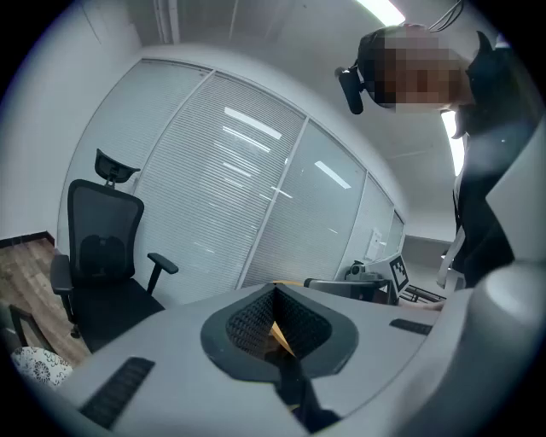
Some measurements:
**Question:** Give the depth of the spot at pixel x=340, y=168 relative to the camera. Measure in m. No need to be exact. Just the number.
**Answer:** 1.3

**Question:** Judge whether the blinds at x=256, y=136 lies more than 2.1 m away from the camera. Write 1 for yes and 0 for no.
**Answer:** 0

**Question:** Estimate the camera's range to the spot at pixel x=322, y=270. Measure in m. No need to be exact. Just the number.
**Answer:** 1.3

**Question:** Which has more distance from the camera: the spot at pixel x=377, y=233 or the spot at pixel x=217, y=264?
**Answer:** spot at pixel x=377, y=233

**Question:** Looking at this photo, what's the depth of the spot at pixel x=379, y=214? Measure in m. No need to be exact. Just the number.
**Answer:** 1.6

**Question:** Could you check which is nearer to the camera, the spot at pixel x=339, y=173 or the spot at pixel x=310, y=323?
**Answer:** spot at pixel x=310, y=323

